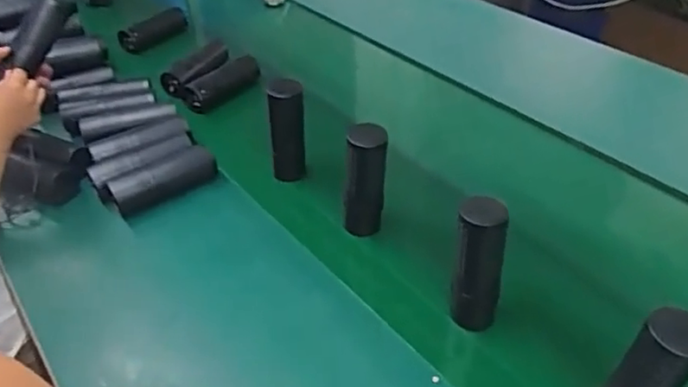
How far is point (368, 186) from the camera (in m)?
0.780
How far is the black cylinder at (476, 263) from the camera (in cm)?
67.3
